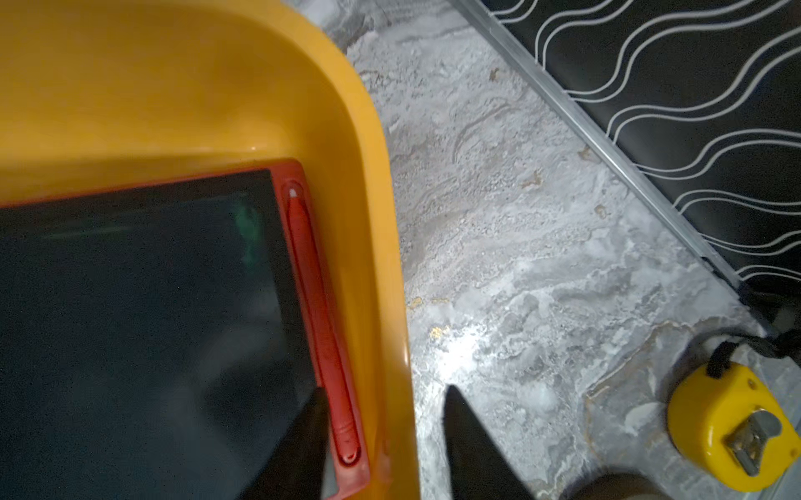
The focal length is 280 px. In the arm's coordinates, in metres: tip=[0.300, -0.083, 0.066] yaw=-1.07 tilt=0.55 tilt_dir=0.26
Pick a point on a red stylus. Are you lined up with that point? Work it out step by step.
Red stylus: pixel (301, 236)
Spot straight below the gripper: (392, 405)
Gap right in the picture ≈ -0.039 m
Gap up in the picture ≈ 0.058 m
Picture right, in the arm's axes = (cos(yaw), sin(yaw)) = (cos(-1.07), sin(-1.07)) = (0.480, -0.877)
Picture up, in the arm's axes = (-sin(yaw), cos(yaw)) = (0.877, 0.480)
Move = gap right * picture right + gap up * picture up = -0.039 * (0.480, -0.877) + 0.058 * (0.877, 0.480) = (0.032, 0.062) m
Goal = tip + move = (0.300, -0.083) + (0.032, 0.062) = (0.332, -0.021) m
Length of the move = sqrt(0.032^2 + 0.062^2) = 0.070 m
Lined up (within 0.02 m)? 0.070 >= 0.02, so no
